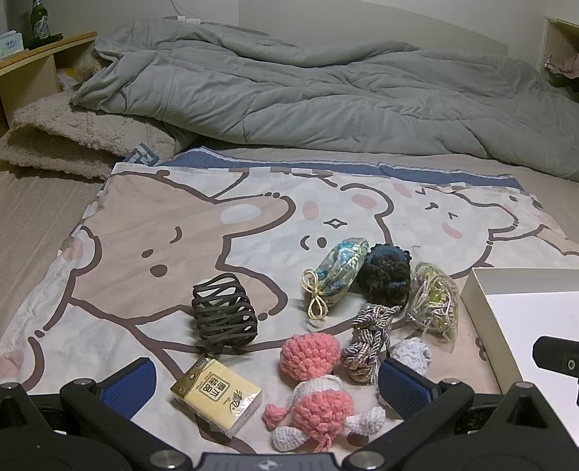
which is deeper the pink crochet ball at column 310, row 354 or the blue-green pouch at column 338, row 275 The blue-green pouch lies farther out.
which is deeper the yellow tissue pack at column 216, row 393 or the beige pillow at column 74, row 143 The beige pillow lies farther out.
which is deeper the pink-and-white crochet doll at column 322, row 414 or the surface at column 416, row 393 The pink-and-white crochet doll at column 322, row 414 lies farther out.
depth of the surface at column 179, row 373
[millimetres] About 321 millimetres.
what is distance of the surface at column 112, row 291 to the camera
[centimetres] 40.1 centimetres from the camera.
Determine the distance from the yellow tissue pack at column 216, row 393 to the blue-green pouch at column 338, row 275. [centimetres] Roughly 18.2 centimetres in a straight line.
